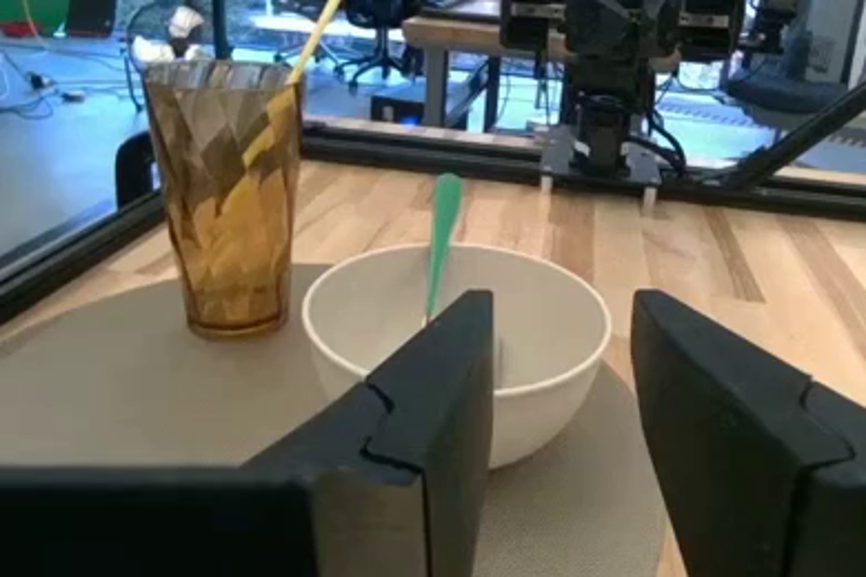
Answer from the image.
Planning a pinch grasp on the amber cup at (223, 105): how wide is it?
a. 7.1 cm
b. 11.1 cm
a.
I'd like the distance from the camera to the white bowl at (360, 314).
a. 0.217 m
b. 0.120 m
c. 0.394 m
c.
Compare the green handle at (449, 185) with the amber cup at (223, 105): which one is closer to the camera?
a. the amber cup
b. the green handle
a.
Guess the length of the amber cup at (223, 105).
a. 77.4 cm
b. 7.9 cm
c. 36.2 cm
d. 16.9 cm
d.
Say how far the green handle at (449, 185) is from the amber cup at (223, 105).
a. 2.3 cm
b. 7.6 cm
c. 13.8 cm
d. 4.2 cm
c.
